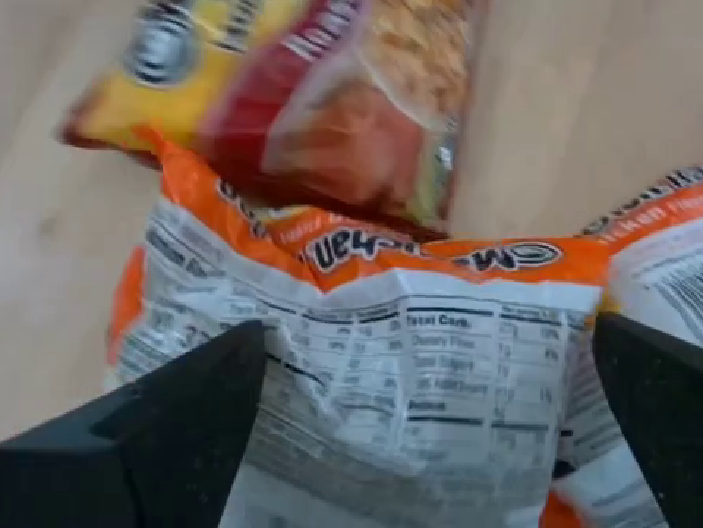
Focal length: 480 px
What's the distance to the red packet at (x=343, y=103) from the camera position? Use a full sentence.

The red packet at (x=343, y=103) sits 5.6 inches from the camera.

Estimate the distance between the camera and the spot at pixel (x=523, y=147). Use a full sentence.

In this image, the depth of the spot at pixel (x=523, y=147) is roughly 6.4 inches.

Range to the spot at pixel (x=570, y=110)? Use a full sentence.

The camera is separated from the spot at pixel (x=570, y=110) by 6.5 inches.

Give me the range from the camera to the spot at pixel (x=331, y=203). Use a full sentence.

In camera coordinates, the spot at pixel (x=331, y=203) has a depth of 5.6 inches.

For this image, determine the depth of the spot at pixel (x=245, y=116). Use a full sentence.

The estimated depth of the spot at pixel (x=245, y=116) from the camera is 5.4 inches.

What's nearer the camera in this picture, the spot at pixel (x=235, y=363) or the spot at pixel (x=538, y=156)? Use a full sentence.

Depth-wise, of the spot at pixel (x=235, y=363) and the spot at pixel (x=538, y=156), the nearer is the spot at pixel (x=235, y=363).

